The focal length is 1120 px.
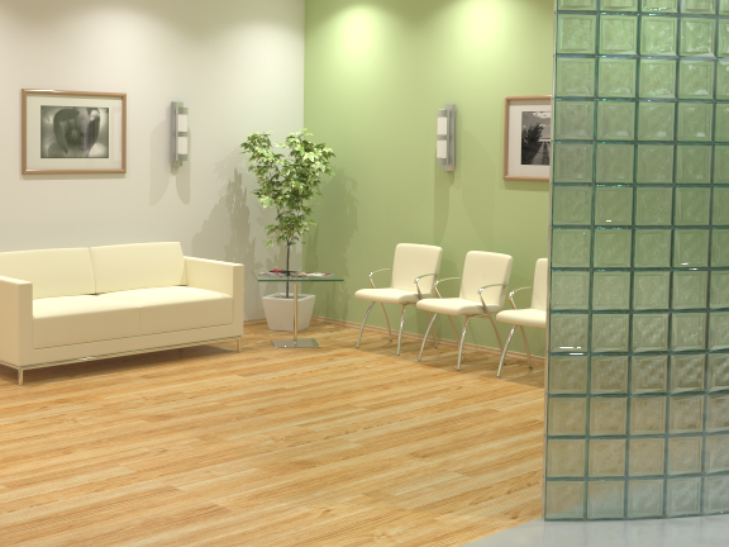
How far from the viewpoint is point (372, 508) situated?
558cm

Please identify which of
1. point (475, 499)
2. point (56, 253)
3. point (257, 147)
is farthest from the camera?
point (257, 147)

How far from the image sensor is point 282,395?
7.93m

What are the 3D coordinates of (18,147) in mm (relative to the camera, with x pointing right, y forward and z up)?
(-2815, 8966, 1021)

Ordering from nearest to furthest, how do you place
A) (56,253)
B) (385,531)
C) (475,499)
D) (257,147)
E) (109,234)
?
(385,531), (475,499), (56,253), (109,234), (257,147)

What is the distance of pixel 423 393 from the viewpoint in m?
8.11

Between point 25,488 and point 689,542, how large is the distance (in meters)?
3.23

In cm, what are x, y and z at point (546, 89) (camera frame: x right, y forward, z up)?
(146, 906, 149)

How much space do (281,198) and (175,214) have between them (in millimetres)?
990

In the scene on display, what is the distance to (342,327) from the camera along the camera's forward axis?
35.6 feet

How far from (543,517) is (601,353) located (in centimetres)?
84

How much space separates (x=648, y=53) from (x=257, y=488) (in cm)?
290

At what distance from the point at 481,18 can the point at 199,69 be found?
8.60ft

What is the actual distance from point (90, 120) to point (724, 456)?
5986 millimetres

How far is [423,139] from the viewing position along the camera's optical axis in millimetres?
10032

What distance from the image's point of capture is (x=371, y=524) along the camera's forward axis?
5.35m

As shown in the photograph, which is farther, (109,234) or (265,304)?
(265,304)

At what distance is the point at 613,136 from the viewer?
5.27 m

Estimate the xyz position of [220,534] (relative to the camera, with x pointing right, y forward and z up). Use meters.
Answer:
(-0.65, 5.15, -1.18)

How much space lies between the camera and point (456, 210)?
982 cm

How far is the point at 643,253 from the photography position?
5375mm

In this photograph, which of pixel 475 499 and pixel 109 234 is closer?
pixel 475 499
